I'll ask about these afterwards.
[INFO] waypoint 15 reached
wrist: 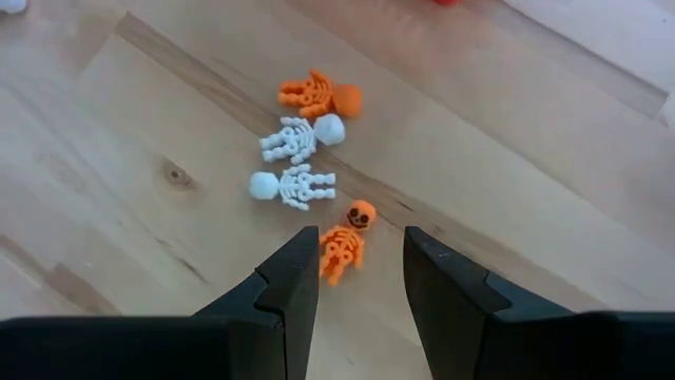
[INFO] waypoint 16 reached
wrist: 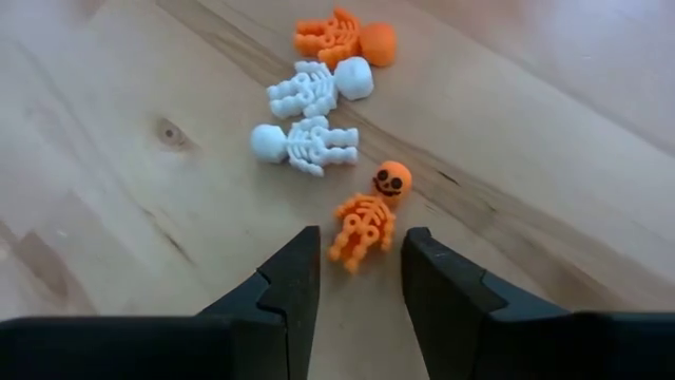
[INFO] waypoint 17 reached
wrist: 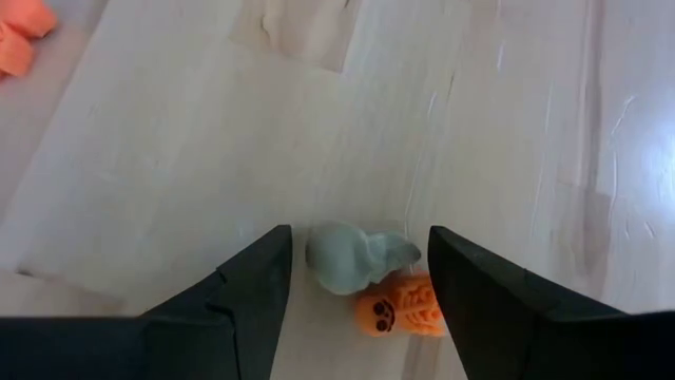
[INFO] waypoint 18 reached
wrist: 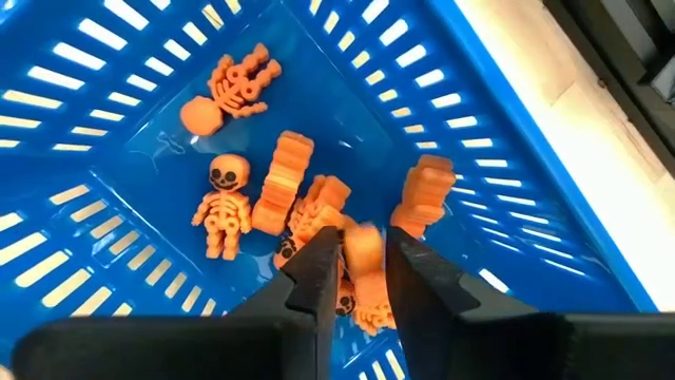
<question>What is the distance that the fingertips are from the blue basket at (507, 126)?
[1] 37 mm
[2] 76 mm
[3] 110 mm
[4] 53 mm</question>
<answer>[4] 53 mm</answer>
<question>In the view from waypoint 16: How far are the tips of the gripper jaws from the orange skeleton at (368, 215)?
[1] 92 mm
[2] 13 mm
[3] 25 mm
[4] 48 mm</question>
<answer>[2] 13 mm</answer>
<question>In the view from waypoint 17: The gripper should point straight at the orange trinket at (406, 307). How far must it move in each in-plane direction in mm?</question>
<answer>Right 11 mm and down 13 mm</answer>
